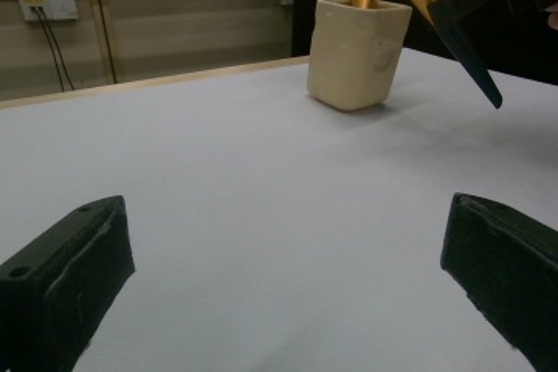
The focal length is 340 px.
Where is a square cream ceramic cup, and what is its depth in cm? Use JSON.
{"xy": [358, 34], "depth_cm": 33.8}
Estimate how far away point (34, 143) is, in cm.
30.5
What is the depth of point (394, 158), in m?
0.31
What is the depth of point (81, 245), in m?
0.07
